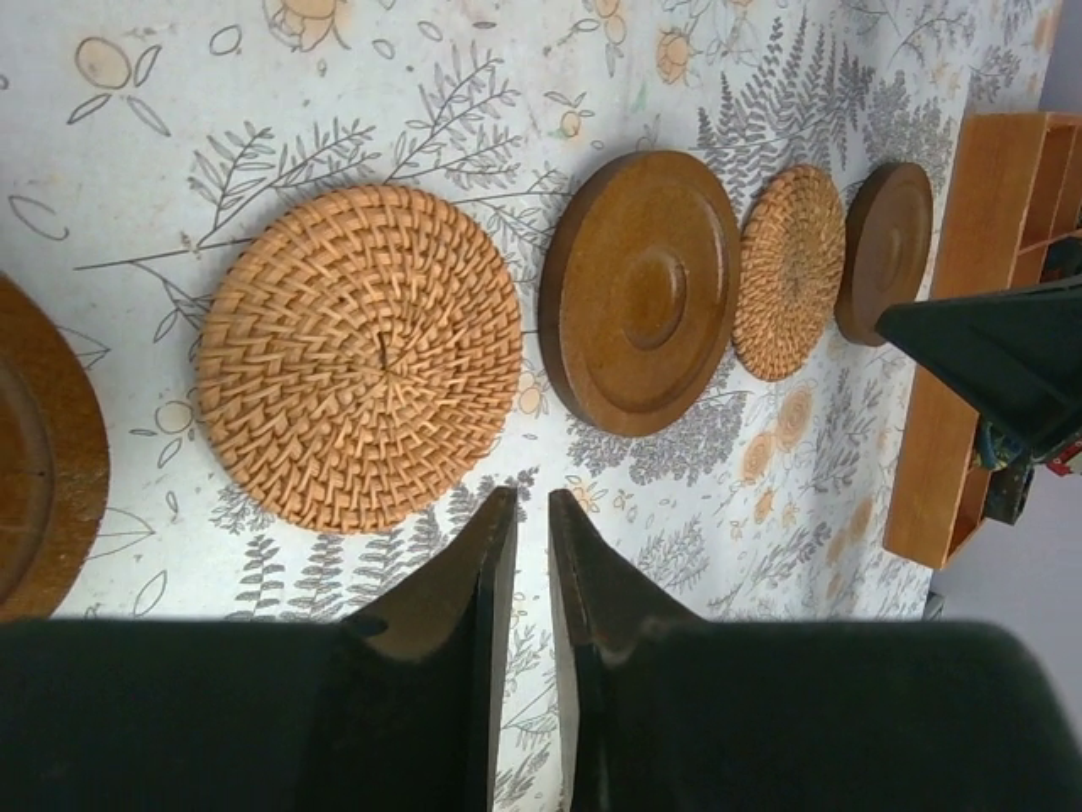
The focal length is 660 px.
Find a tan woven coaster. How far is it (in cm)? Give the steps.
Pixel: (359, 362)
Endpoints: (237, 480), (483, 234)
Span in pixels = sqrt((483 - 237)**2 + (480 - 234)**2) = 348 px
Physical span ~ 9.6 cm
Distance = focal length * physical span / span in pixels = 660 * 9.6 / 348 = 18.2 cm
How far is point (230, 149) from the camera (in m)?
0.150
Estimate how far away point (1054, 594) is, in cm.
70.5
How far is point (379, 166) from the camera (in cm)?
17.5
